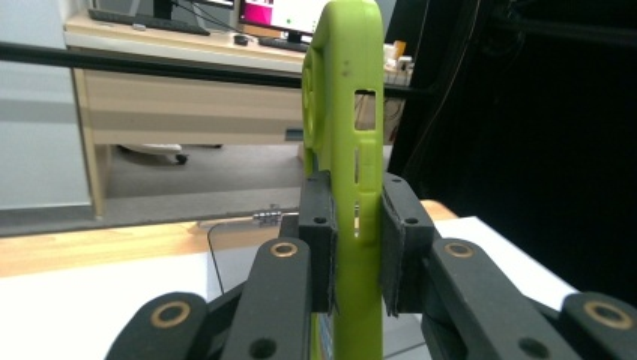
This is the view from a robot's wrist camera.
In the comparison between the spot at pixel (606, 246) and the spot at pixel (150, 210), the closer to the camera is the spot at pixel (606, 246).
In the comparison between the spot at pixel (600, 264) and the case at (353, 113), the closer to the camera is the case at (353, 113).
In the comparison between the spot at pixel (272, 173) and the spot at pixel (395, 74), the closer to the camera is the spot at pixel (395, 74).
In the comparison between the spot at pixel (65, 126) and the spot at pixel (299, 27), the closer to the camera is the spot at pixel (65, 126).
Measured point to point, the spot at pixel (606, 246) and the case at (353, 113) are 1.39 metres apart.
